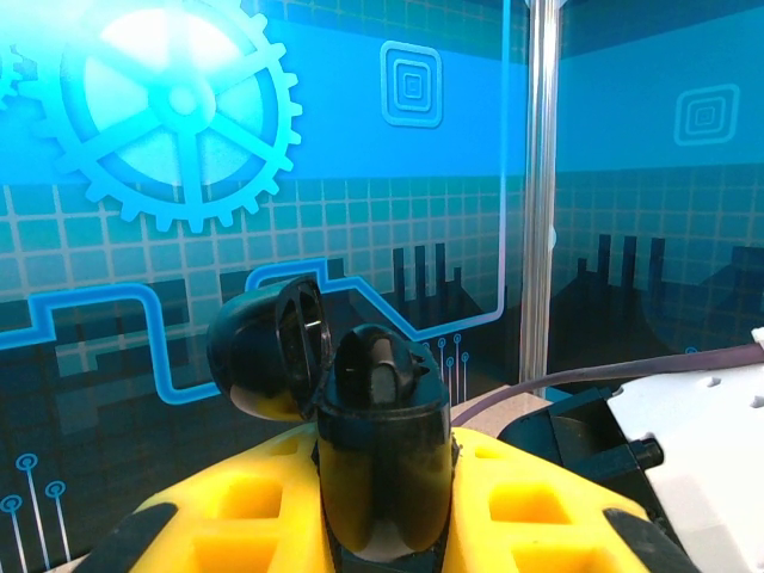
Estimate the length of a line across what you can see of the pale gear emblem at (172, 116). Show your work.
True size ≈ 26.5 cm
Edge pixels: (45, 116), (295, 116)
Size in the image = 295 - 45 = 250 px
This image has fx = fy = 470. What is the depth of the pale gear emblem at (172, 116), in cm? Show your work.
Depth = focal length * true size / size in the image = 470 * 26.5 / 250 = 49.8 cm
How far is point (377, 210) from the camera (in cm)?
68.8
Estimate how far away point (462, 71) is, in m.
0.743
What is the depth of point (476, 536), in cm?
6.1
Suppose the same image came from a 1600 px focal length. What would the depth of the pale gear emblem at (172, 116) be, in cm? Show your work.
Depth = focal length * true size / size in the image = 1600 * 26.5 / 250 = 169.6 cm
